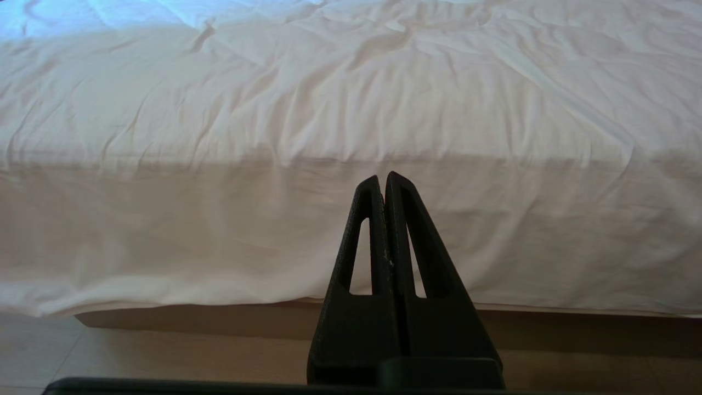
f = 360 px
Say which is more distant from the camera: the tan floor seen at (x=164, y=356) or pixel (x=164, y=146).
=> the tan floor seen at (x=164, y=356)
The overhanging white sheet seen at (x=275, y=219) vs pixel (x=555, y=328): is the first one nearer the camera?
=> yes
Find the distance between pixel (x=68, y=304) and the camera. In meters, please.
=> roughly 0.512 m
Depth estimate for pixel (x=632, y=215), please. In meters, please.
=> roughly 0.360 m
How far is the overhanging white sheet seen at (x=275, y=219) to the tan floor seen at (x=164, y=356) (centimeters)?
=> roughly 56.3 cm
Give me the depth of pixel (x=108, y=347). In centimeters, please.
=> roughly 77.3 cm
